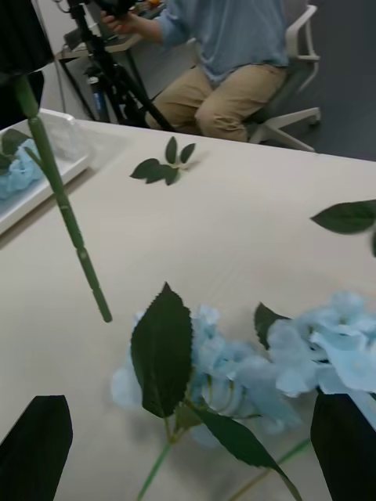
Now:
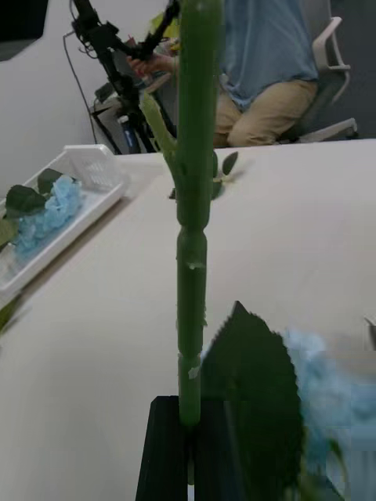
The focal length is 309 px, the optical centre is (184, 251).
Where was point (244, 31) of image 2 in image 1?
[223, 6]
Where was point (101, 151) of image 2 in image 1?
[68, 121]
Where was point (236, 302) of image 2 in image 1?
[165, 282]
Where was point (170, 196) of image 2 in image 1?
[131, 175]
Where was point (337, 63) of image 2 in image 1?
[307, 53]
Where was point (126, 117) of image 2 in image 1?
[96, 79]
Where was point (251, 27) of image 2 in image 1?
[230, 3]
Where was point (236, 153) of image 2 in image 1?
[193, 144]
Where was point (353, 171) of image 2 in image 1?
[283, 178]
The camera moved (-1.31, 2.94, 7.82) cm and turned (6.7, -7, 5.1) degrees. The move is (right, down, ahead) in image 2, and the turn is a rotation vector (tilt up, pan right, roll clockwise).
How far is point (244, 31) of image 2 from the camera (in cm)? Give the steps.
Match in image 1: (223, 6)
Lens distortion: too large to triangulate
Depth by eye: about 117.4 cm
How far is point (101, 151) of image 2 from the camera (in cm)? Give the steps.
Match in image 1: (68, 121)
Lens distortion: small
Corrected for the turn = (68, 121) rotated by (-6.7, 7, -5.1) degrees = (104, 174)
Disparity in y = 174 - 151 = 23 px
Pixels from centre = 174 - 251 = -77 px
Depth = (focal length * move down - pixels from centre * move ahead) / disparity = (309 * 2.94 - (-77) * 7.82) / 23 = (908.46 - (-602.14)) / 23 = 1510.6 / 23 = 65.7 cm
